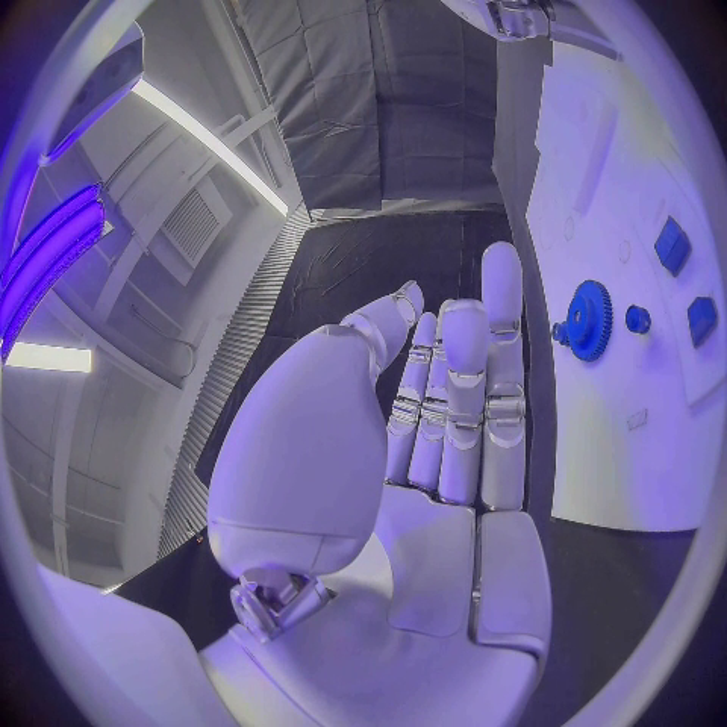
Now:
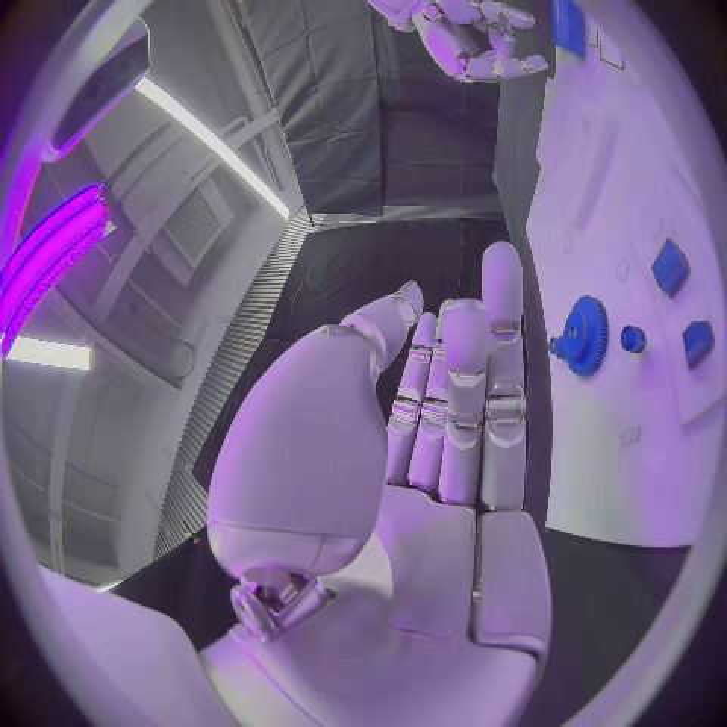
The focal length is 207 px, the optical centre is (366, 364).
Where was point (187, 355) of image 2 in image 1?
[187, 354]
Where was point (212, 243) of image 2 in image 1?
[211, 242]
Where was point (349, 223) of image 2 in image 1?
[347, 218]
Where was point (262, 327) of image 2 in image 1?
[262, 325]
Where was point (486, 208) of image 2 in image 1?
[486, 199]
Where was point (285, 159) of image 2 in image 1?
[283, 156]
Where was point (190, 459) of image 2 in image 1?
[192, 458]
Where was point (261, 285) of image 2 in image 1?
[260, 282]
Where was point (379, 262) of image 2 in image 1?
[379, 256]
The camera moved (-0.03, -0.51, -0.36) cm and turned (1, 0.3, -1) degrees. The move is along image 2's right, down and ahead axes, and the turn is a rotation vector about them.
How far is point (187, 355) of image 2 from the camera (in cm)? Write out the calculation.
In image 1: (187, 354)
Lens distortion: too large to triangulate
Depth ≈ 127.3 cm
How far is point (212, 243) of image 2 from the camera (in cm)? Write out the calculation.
In image 1: (211, 242)
Lens distortion: too large to triangulate
Depth ≈ 157.6 cm
